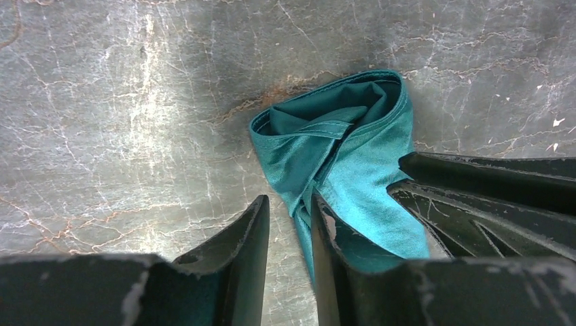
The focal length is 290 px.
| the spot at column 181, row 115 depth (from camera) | 15.3 centimetres |
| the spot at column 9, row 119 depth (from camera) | 13.3 centimetres |
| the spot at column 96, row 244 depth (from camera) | 17.4 centimetres |
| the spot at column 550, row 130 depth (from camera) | 23.4 centimetres |
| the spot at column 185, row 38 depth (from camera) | 13.6 centimetres |
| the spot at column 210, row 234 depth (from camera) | 19.3 centimetres |
